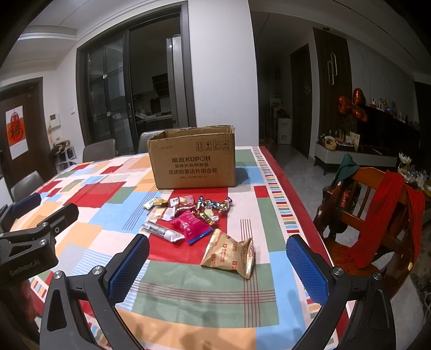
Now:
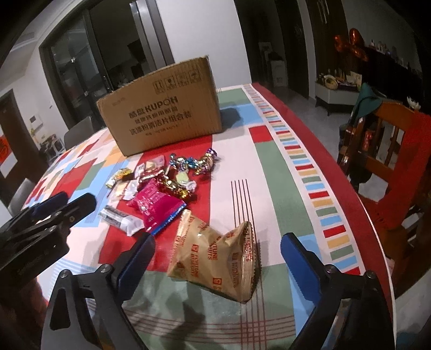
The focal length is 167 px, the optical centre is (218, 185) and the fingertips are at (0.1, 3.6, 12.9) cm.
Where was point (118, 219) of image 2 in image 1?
[162, 230]
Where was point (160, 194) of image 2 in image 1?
[197, 219]
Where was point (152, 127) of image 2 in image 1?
[186, 173]
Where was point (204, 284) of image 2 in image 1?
[225, 266]
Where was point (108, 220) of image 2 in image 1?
[151, 230]
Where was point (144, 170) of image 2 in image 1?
[179, 203]
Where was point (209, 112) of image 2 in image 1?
[229, 172]
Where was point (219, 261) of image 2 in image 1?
[237, 252]
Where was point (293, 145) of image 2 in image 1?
[282, 201]
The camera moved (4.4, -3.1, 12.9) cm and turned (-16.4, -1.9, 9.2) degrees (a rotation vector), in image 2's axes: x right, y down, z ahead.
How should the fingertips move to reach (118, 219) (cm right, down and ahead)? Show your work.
Match in image 1: (162, 230)
Lens distortion: too large to triangulate
Depth by eye ≈ 18.8 cm
Right of the camera ≈ -13.2 cm
Down from the camera ≈ 4.5 cm
From the fingertips = (right, down, depth) − fingertips = (-13.2, 4.5, 18.8) − (0.1, 3.6, 12.9) = (-13.3, 0.9, 5.9) cm
If I closed now, would that point be between the fingertips? no
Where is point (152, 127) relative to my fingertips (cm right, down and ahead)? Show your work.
Match in image 1: (186, 173)
Lens distortion: too large to triangulate
Depth by eye ≈ 29.1 cm
Right of the camera ≈ -12.7 cm
Down from the camera ≈ -11.2 cm
From the fingertips = (right, down, depth) − fingertips = (-12.7, -11.2, 29.1) − (0.1, 3.6, 12.9) = (-12.8, -14.8, 16.2) cm
If I closed now, would that point be between the fingertips? no
